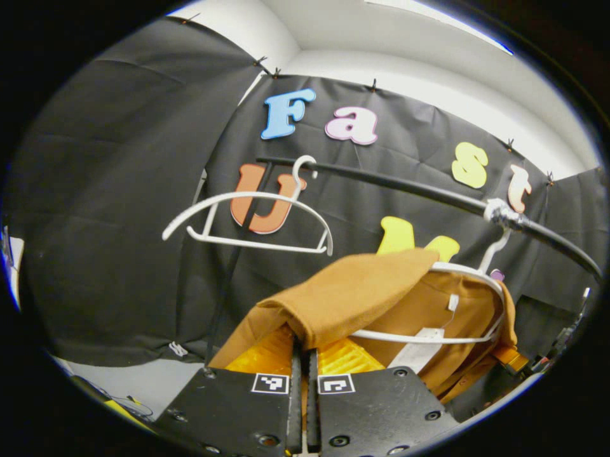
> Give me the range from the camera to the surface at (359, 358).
~80 mm
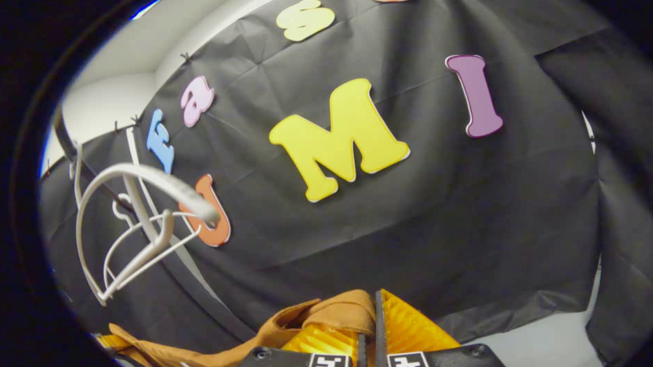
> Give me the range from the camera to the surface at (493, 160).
~505 mm
